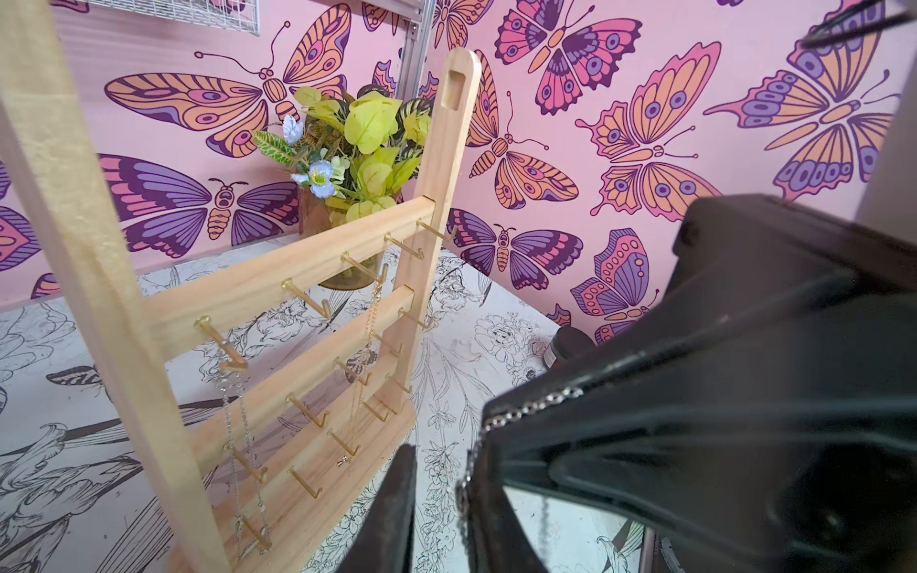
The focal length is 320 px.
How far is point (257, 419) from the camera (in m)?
0.193
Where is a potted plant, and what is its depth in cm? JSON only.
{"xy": [351, 152], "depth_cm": 50.0}
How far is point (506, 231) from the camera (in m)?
0.714
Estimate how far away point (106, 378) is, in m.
0.111
